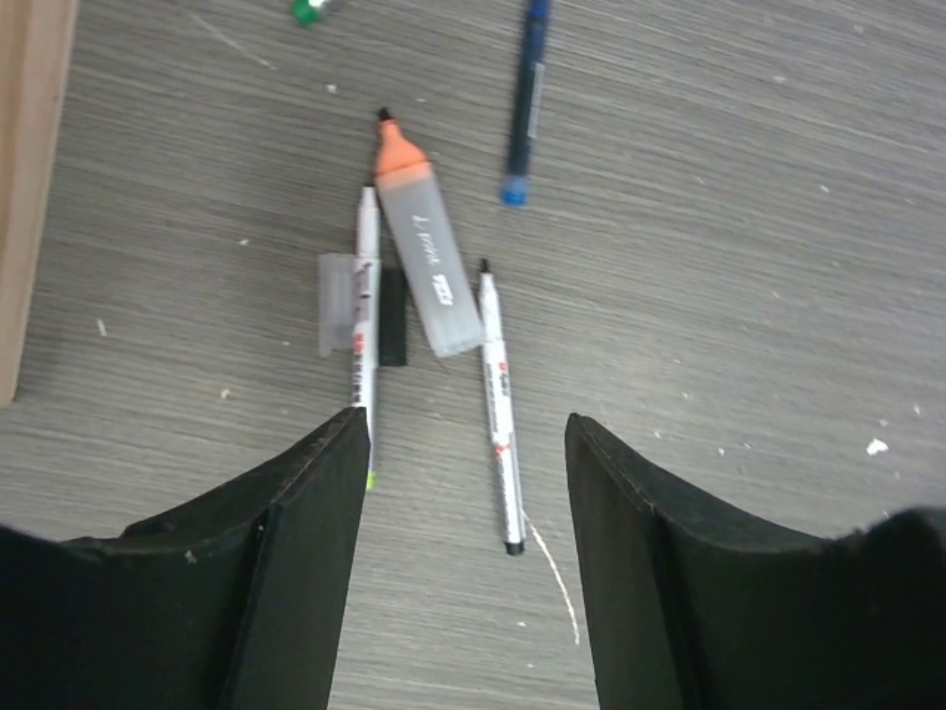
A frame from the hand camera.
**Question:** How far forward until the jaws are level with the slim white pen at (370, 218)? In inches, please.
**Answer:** about 4.5 in

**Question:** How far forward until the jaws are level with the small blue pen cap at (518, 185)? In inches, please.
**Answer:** about 5.0 in

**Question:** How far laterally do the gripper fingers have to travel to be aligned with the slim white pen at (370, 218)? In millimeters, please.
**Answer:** left 41 mm

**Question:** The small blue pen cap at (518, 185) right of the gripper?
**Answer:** yes

